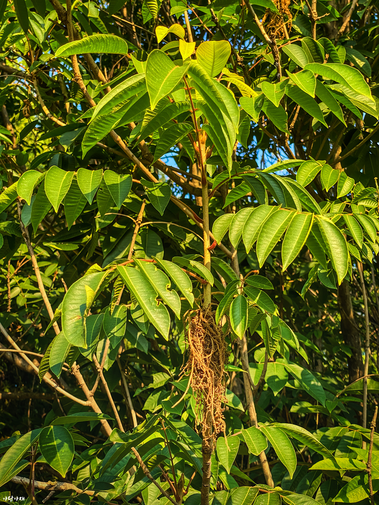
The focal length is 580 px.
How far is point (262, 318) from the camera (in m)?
1.203
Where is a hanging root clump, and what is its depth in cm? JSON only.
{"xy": [206, 371], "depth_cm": 105.9}
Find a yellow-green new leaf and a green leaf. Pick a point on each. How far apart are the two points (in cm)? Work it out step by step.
Yellow-green new leaf: pixel (94, 46), depth ≈ 102.6 cm
Green leaf: pixel (146, 298), depth ≈ 96.8 cm
Gap in the image plane ≈ 45.1 cm
Depth gap = 102.6 - 96.8 = 5.8 cm
Straight-line distance = √(gap in the image plane² + depth gap²) = √(45.1² + 5.8²) = 45.5 cm
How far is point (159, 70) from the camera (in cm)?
91.3
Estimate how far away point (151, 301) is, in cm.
97.0
